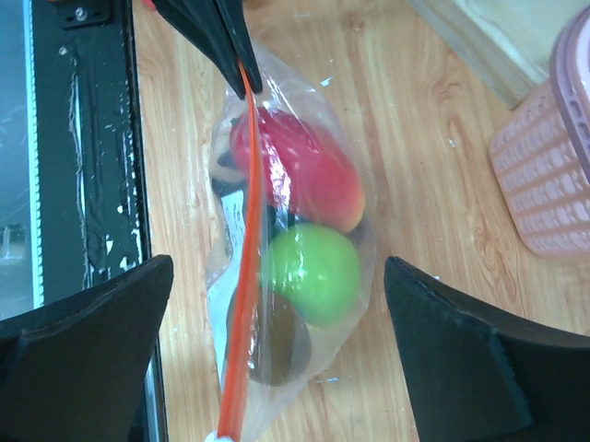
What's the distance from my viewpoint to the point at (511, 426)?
Close to 2.7 inches.

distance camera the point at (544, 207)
12.1 inches from the camera.

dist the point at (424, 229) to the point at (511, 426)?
Roughly 13.2 inches in a straight line.

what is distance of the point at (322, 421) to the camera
It's about 14.4 inches away.

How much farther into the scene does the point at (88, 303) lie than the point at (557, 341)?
Around 1.1 inches deeper.

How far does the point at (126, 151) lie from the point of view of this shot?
It's roughly 16.7 inches from the lens.

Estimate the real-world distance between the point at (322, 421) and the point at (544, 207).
Around 11.5 inches.

